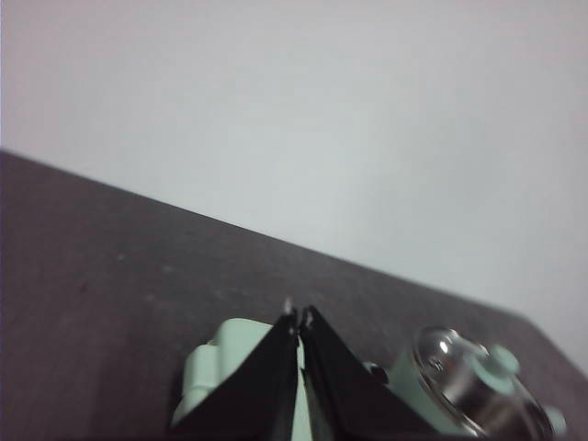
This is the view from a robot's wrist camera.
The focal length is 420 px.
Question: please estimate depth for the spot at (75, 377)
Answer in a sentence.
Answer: Looking through the camera, the spot at (75, 377) is about 392 millimeters away.

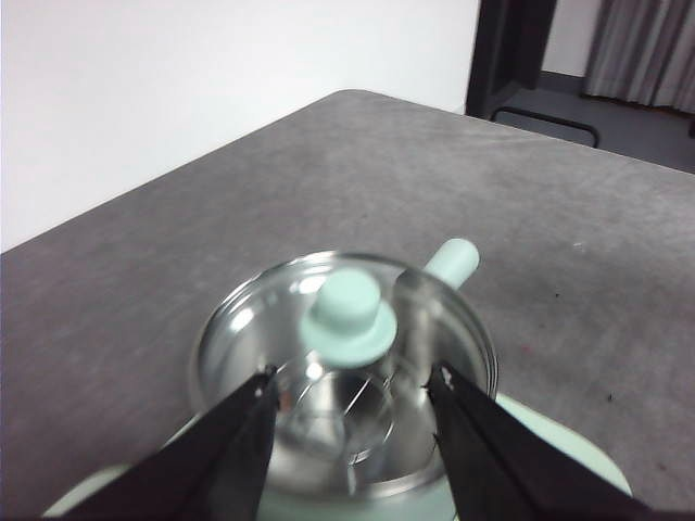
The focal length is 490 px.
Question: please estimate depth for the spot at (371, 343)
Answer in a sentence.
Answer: Looking through the camera, the spot at (371, 343) is about 240 millimeters away.

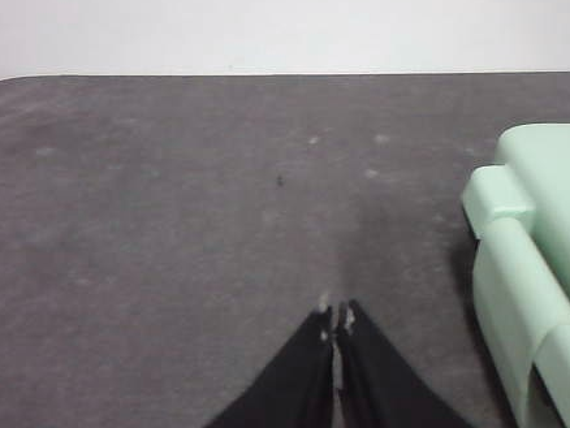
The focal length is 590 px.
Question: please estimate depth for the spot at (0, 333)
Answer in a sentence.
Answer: Looking through the camera, the spot at (0, 333) is about 331 millimeters away.

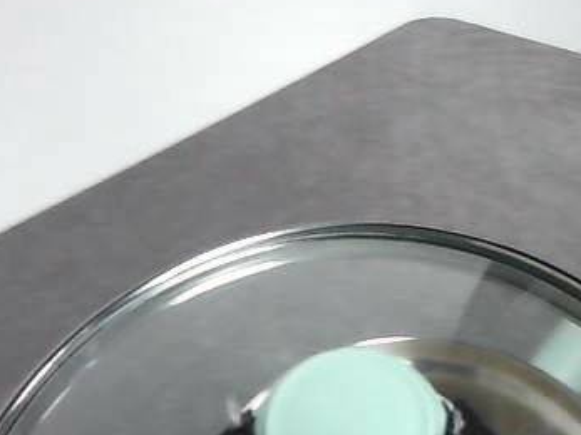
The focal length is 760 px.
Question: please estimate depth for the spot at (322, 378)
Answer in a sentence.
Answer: Looking through the camera, the spot at (322, 378) is about 115 millimeters away.

